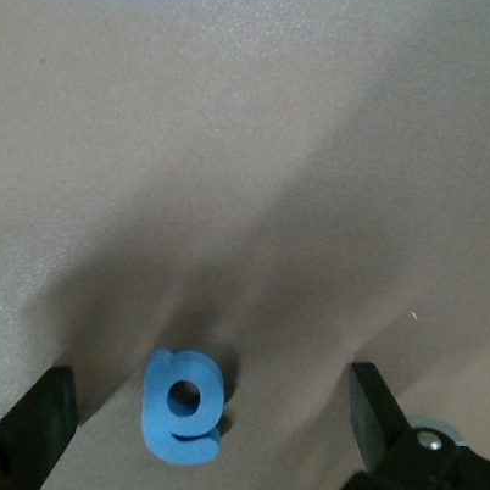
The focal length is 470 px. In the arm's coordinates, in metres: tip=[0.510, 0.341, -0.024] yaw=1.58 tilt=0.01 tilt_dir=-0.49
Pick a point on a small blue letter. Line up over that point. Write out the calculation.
Small blue letter: at (181, 429)
Spot straight below the gripper: (212, 370)
Error right in the picture ≈ -0.008 m
Error up in the picture ≈ -0.006 m
Picture right, in the arm's axes = (cos(yaw), sin(yaw)) = (cos(1.58), sin(1.58)) = (-0.009, 1.000)
Picture up, in the arm's axes = (-sin(yaw), cos(yaw)) = (-1.000, -0.009)
Move = error right × picture right + error up × picture up = -0.008 × (-0.009, 1.000) + (-0.006) × (-1.000, -0.009) = (0.006, -0.008) m
Target = tip + move = (0.510, 0.341) + (0.006, -0.008) = (0.516, 0.333) m
Length of the move = √(0.006² + (-0.008)²) = 0.010 m
Lined up before moving (within 0.02 m)? 0.010 < 0.02, so yes
